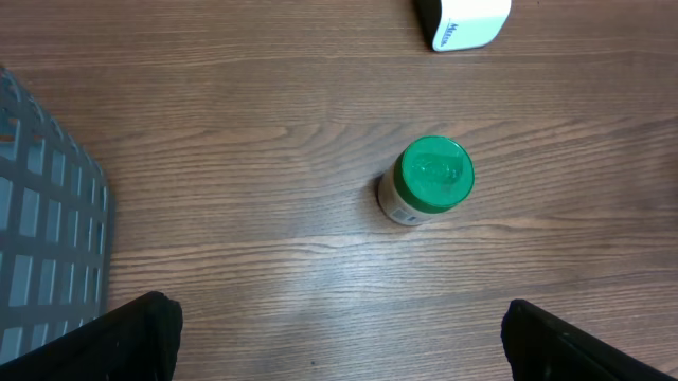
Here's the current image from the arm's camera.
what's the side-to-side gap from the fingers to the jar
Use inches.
right 2.9 in

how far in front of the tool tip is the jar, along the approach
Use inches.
7.6 in

